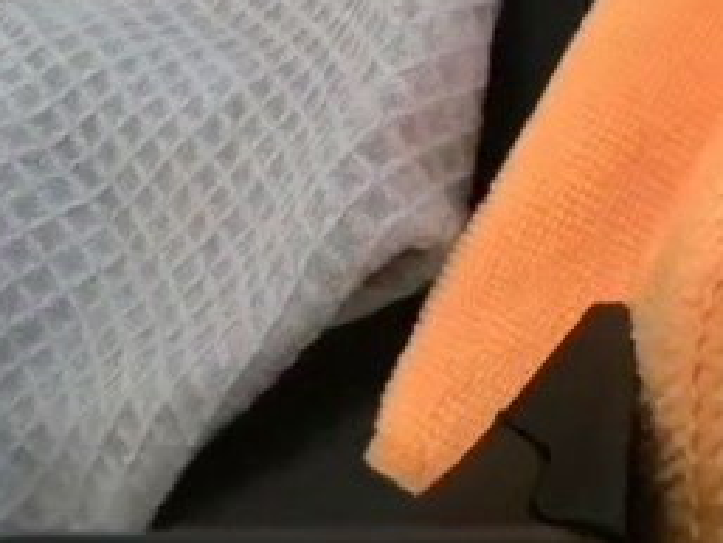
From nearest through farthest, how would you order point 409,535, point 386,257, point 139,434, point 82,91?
point 409,535 → point 386,257 → point 139,434 → point 82,91

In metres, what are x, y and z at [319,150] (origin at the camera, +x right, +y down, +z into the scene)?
(-0.007, -0.022, 0.167)

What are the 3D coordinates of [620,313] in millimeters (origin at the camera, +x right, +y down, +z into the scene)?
(29, 5, 99)

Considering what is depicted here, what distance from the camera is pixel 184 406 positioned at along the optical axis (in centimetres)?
17.2

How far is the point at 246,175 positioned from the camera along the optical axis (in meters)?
0.183

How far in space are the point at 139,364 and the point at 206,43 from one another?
0.073 m

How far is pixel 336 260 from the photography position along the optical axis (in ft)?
0.501

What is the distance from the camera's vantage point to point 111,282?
19.8 cm

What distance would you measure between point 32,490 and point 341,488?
60mm

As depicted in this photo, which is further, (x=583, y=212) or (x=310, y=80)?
(x=310, y=80)

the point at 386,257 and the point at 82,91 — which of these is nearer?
the point at 386,257

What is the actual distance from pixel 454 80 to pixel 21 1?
0.138 meters

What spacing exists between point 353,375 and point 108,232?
63mm

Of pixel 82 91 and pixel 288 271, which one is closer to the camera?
pixel 288 271

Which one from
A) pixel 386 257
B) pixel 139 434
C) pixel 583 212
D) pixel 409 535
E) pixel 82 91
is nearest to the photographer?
pixel 409 535

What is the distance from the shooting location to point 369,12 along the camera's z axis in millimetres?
175

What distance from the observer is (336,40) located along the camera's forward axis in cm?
18.3

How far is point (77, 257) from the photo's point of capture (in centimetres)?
20.1

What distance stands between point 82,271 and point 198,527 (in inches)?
2.23

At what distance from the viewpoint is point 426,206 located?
153 mm

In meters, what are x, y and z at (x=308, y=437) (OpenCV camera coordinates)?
(-0.009, 0.030, 0.178)

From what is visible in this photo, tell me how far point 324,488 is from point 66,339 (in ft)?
0.204

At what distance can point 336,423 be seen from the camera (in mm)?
175
